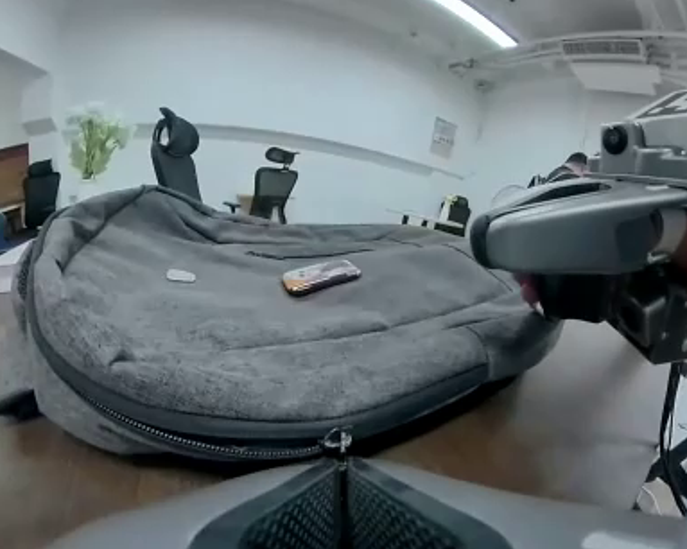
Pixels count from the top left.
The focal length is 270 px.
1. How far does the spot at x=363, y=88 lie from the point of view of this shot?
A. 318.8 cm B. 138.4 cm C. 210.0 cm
A
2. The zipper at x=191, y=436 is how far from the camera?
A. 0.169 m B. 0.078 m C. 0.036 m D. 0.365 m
B
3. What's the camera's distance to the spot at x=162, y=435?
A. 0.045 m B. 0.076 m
B
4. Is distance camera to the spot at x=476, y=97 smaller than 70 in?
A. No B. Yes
A
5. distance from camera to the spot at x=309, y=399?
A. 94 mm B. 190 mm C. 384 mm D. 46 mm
A
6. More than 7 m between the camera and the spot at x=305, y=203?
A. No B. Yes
A
